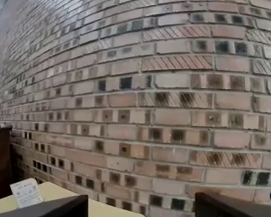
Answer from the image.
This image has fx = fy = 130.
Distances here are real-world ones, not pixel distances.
Q1. What distance separates the point at (199, 120) from the point at (210, 181)? Use a full sentence.
A1. The estimated distance from the point at (210, 181) to the point at (199, 120) is 20.0 cm.

Q2. So how far is the point at (186, 70) from the point at (60, 67)? Use a full sentence.
A2. distance from the point at (186, 70) to the point at (60, 67) is roughly 60.1 cm

Q3. The point at (222, 69) vs the point at (27, 136): is the first one nearer the camera?
A3. yes

Q4. camera to the point at (199, 120) longer than camera to the point at (60, 67)?
A4. no

Q5. Who's farther from the camera here, the point at (93, 162) or the point at (210, 181)? Use a full sentence.
A5. Of the point at (93, 162) and the point at (210, 181), the more remote from the camera is the point at (93, 162).

Q6. Estimate how far from the lens the point at (186, 70) is. Use a full sentence.
A6. Along the camera's viewing axis, the point at (186, 70) is 39.2 cm out.

